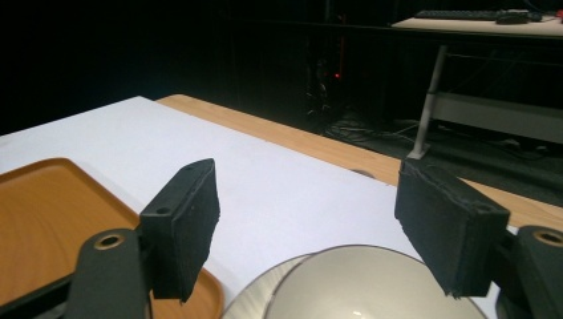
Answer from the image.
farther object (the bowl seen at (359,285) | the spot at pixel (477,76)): The spot at pixel (477,76)
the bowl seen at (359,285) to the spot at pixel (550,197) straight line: 164 cm
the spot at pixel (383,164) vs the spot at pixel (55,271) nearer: The spot at pixel (55,271)
